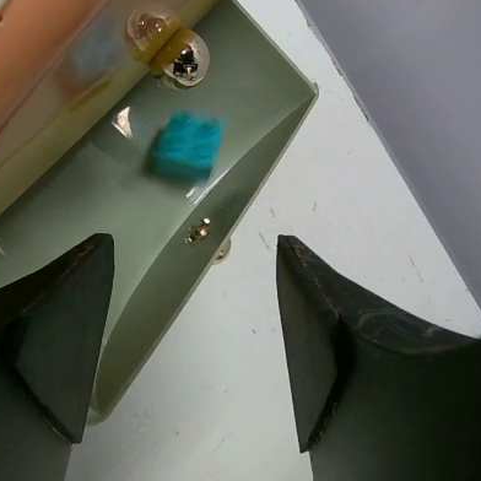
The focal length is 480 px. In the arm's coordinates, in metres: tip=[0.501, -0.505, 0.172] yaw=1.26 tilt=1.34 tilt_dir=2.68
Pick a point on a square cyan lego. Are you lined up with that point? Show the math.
Square cyan lego: at (188, 144)
Going straight down, the gripper lands at: (57, 311)
Offset right in the image: about 0.048 m
Offset up in the image: about 0.091 m
Image right, in the arm's axes = (cos(yaw), sin(yaw)) = (cos(1.26), sin(1.26)) = (0.306, 0.952)
Image up, in the arm's axes = (-sin(yaw), cos(yaw)) = (-0.952, 0.306)
Move = offset right * image right + offset up * image up = 0.048 * (0.306, 0.952) + 0.091 * (-0.952, 0.306) = (-0.072, 0.074) m
Target = tip + move = (0.501, -0.505) + (-0.072, 0.074) = (0.429, -0.431) m
Length of the move = sqrt((-0.072)^2 + 0.074^2) = 0.103 m
Lined up (within 0.02 m)? 0.103 >= 0.02, so no
